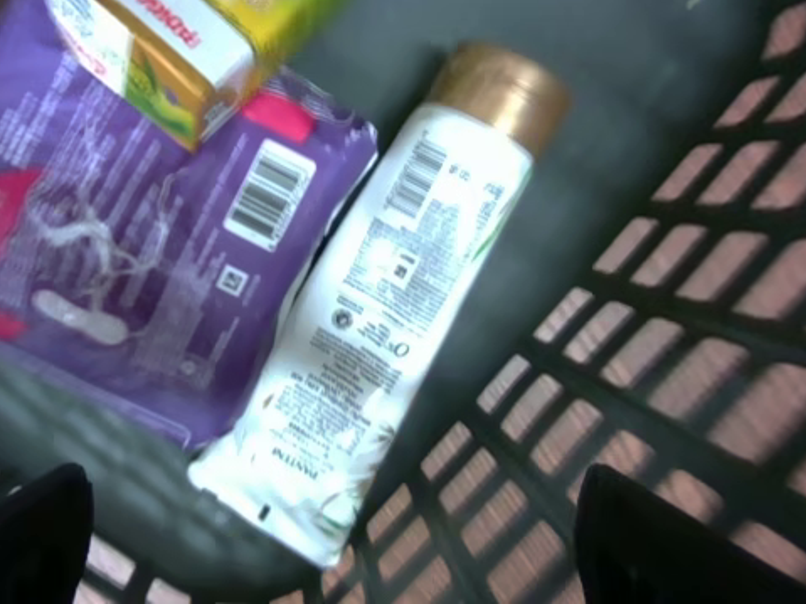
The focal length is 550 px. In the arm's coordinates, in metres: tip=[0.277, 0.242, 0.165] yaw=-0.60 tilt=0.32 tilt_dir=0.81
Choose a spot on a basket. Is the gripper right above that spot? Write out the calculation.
Basket: at (650, 354)
Spot straight below the gripper: (306, 346)
Gap right in the image ≈ 0.109 m
Gap up in the image ≈ 0.008 m
Image right, in the arm's axes = (cos(yaw), sin(yaw)) = (cos(-0.60), sin(-0.60)) = (0.825, -0.565)
Image up, in the arm's axes = (-sin(yaw), cos(yaw)) = (0.565, 0.825)
Move = gap right × image right + gap up × image up = 0.109 × (0.825, -0.565) + 0.008 × (0.565, 0.825) = (0.094, -0.055) m
New position = tip + move = (0.277, 0.242) + (0.094, -0.055) = (0.371, 0.187) m
Distance to move = √(0.094² + (-0.055)²) = 0.109 m
Lined up (within 0.02 m)? 0.109 ≥ 0.02, so no
